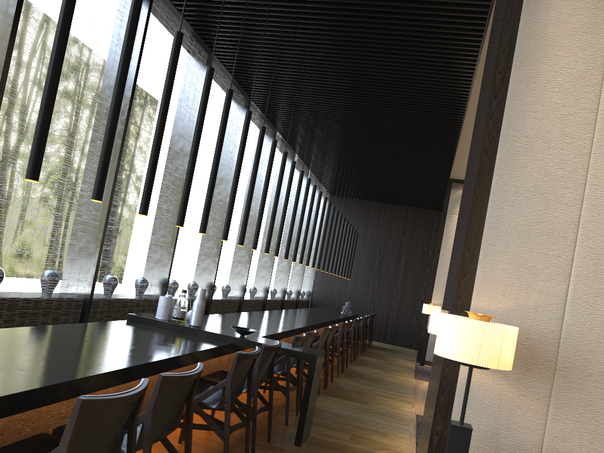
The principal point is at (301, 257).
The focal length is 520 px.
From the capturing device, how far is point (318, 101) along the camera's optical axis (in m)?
7.58

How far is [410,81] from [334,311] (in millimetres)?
7963

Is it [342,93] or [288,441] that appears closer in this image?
[288,441]

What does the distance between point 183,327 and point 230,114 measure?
159 inches

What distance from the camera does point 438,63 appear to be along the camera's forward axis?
569 cm

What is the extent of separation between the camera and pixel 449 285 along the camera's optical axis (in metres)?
3.64

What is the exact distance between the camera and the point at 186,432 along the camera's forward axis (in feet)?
8.99

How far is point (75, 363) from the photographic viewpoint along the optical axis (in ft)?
9.06

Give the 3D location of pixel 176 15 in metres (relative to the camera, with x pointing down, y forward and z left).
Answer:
(-2.64, 5.70, 1.37)

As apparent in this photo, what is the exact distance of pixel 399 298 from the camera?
14.7 m

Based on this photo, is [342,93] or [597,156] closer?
[597,156]

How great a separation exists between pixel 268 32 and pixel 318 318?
539 cm

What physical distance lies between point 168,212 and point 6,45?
2882 millimetres

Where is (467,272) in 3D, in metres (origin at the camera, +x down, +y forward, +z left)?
(0.09, 2.92, -0.92)

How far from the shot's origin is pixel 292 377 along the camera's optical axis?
5.41m

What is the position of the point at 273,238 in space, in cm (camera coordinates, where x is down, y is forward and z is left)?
(-40, 1077, 58)

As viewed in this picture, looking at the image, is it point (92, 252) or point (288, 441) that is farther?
point (92, 252)

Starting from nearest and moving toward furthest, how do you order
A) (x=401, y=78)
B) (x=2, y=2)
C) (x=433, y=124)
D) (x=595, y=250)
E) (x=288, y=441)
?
(x=595, y=250) < (x=2, y=2) < (x=288, y=441) < (x=401, y=78) < (x=433, y=124)

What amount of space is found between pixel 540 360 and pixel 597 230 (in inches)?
29.8

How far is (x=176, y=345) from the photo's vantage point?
12.7 ft

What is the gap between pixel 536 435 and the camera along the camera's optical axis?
110 inches

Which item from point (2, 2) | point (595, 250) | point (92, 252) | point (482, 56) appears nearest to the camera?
point (595, 250)

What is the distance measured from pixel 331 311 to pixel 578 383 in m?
10.1
